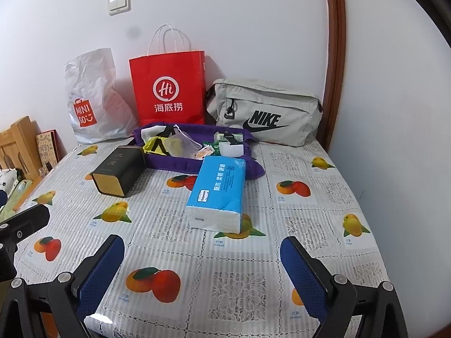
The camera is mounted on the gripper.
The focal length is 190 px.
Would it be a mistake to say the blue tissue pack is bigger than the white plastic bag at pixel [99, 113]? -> Yes.
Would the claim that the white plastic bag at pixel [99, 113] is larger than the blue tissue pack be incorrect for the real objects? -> No.
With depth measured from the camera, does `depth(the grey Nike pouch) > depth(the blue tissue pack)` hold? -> Yes.
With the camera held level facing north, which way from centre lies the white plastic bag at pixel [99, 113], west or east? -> West.
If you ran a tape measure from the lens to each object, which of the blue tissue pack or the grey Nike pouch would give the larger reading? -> The grey Nike pouch.
